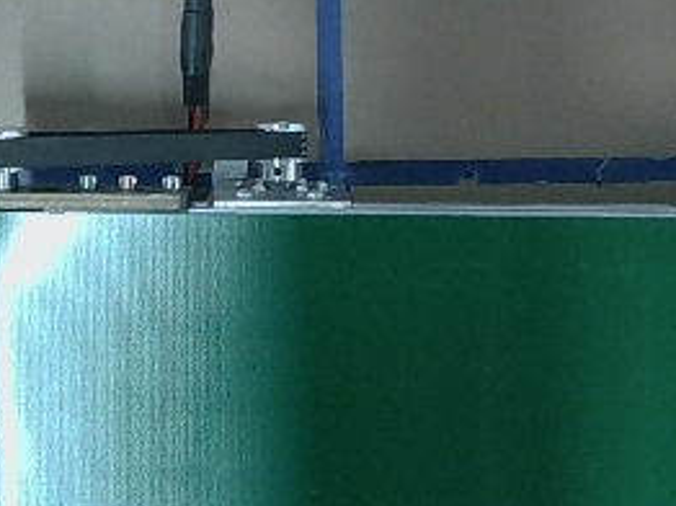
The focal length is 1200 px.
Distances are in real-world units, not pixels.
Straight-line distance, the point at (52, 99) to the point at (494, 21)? 17.5 centimetres
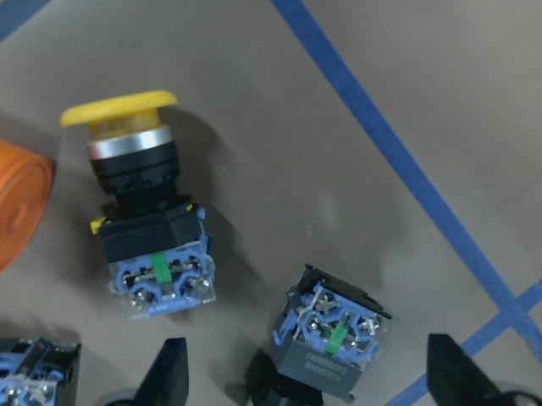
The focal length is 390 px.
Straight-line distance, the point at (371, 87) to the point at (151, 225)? 10.6 centimetres
